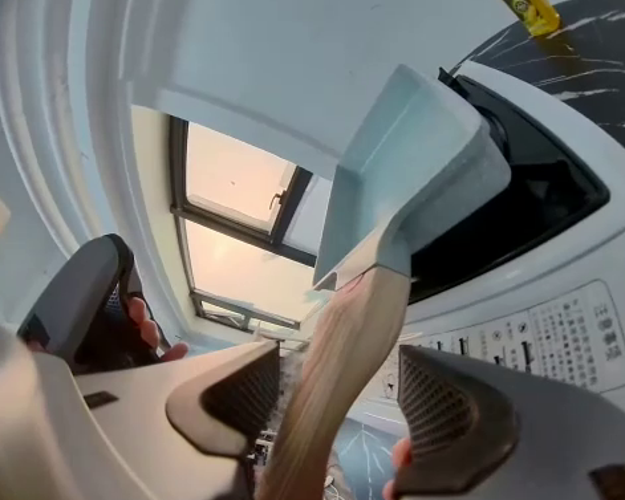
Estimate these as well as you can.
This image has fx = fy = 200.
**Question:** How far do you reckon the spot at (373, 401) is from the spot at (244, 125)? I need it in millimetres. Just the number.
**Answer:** 939

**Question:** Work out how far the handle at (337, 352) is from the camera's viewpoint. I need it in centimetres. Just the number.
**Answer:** 6.4

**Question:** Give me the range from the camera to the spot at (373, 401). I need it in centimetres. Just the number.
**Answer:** 13.1

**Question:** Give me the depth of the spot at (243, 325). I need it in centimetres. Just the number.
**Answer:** 360.9

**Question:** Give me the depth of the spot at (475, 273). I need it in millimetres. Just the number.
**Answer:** 89

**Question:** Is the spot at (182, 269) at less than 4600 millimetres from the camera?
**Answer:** Yes

